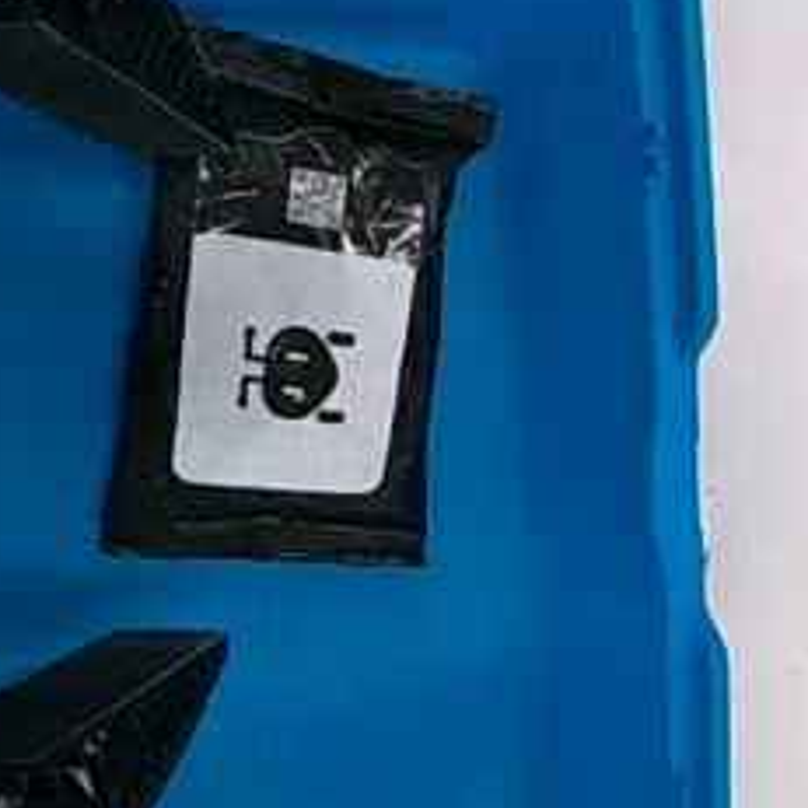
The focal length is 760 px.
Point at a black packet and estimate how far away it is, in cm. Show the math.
Position in the image: (288, 327)
Endpoints: (260, 558), (339, 64)
Size in the image = sqrt((339 - 260)^2 + (558 - 64)^2) = 500 px
Physical size ≈ 13.5 cm
Distance = focal length * physical size / size in the image = 760 * 13.5 / 500 = 20.5 cm
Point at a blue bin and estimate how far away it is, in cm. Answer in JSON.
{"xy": [494, 683], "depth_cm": 26.3}
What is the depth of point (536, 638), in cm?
26.4
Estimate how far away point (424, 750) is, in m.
0.26
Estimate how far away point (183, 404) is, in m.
0.20
